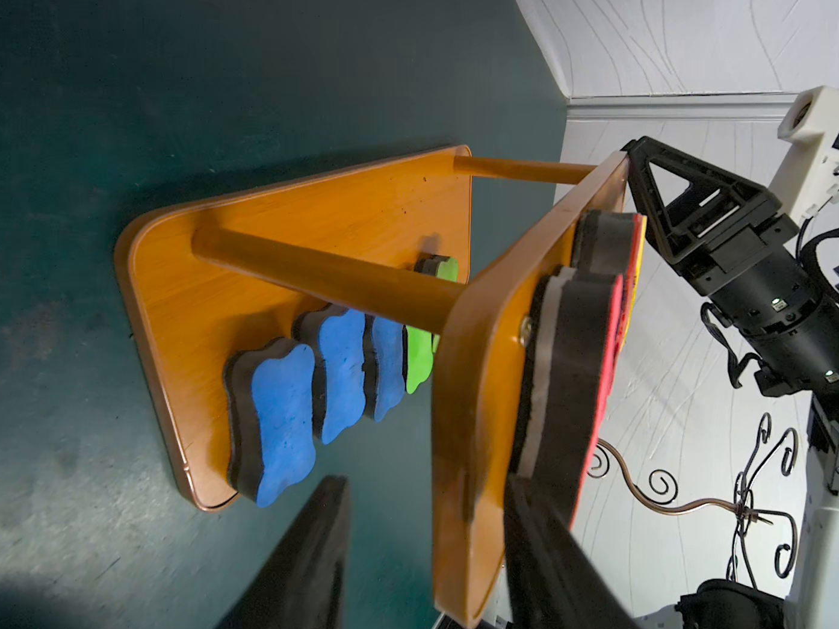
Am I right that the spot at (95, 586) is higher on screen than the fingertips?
No.
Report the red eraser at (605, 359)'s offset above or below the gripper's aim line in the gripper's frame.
Up 0.026 m.
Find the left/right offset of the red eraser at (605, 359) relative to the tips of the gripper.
Right 0.043 m.
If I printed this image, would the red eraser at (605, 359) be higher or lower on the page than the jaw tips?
Higher.
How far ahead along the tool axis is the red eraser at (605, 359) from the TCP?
0.017 m.
